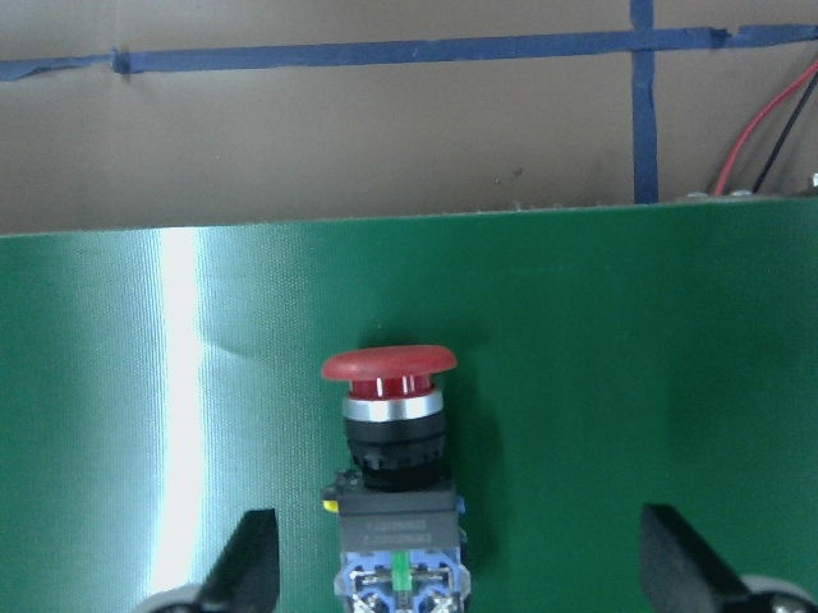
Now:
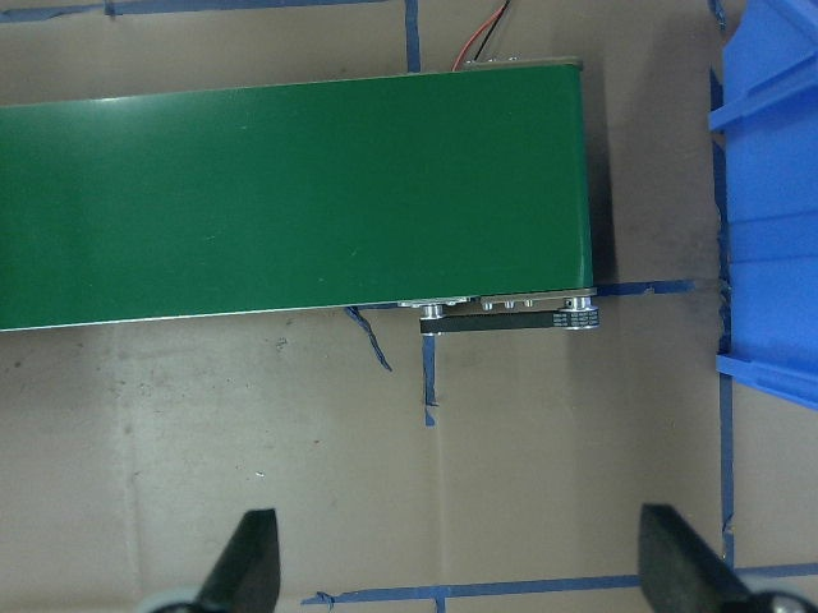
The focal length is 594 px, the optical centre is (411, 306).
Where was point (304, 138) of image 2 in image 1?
[477, 323]
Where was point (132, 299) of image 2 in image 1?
out of view
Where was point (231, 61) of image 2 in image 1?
[322, 153]
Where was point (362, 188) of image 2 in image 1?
[596, 433]
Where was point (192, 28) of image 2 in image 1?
[257, 96]
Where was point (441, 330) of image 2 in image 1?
out of view
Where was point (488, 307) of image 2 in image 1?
out of view
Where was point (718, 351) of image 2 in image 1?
out of view
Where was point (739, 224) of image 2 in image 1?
out of view
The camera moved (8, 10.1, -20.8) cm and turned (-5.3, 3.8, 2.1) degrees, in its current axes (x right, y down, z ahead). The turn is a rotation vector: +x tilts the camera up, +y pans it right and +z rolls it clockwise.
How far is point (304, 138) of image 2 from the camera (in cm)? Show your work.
Match in image 1: (477, 323)
Lens distortion: small
Without the rotation = (477, 323) rotated by (5.3, -3.8, -2.1) degrees = (437, 266)
Parallax in x = 437 - 304 = 133 px
Pixels from centre = 437 - 411 = 26 px
Depth = (focal length * move right - pixels from centre * move ahead) / parallax = (594 * 8 - 26 * (-20.8)) / 133 = (4752 - (-540.8)) / 133 = 5292.8 / 133 = 39.8 cm
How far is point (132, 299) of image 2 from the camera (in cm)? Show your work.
Match in image 1: out of view, so can't triangulate
Depth ≈ 40.3 cm
